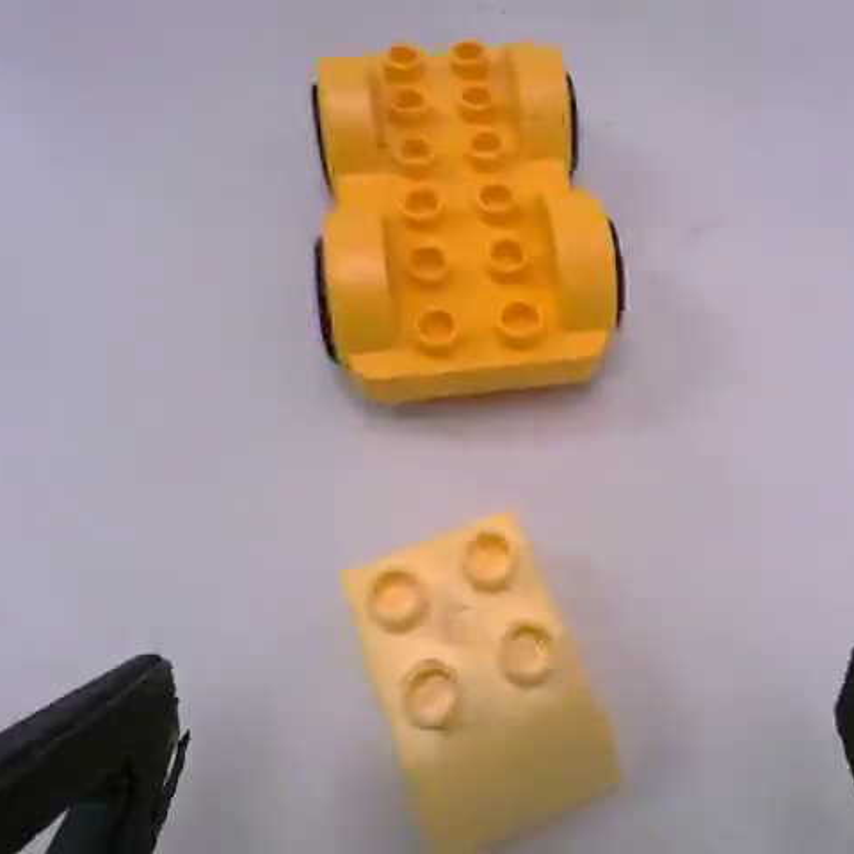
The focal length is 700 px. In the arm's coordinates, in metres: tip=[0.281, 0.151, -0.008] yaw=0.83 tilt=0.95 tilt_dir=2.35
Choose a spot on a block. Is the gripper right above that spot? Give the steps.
Block: at (502, 737)
Where the gripper would land: (506, 705)
Error right in the image ≈ -0.001 m
Error up in the image ≈ -0.005 m
Image right, in the arm's axes = (cos(yaw), sin(yaw)) = (cos(0.83), sin(0.83)) = (0.675, 0.738)
Image up, in the arm's axes = (-sin(yaw), cos(yaw)) = (-0.738, 0.675)
Move = error right * image right + error up * image up = -0.001 * (0.675, 0.738) + (-0.005) * (-0.738, 0.675) = (0.003, -0.004) m
Target = tip + move = (0.281, 0.151) + (0.003, -0.004) = (0.284, 0.147) m
Length of the move = sqrt(0.003^2 + (-0.004)^2) = 0.005 m
Lined up (within 0.02 m)? 0.005 < 0.02, so yes
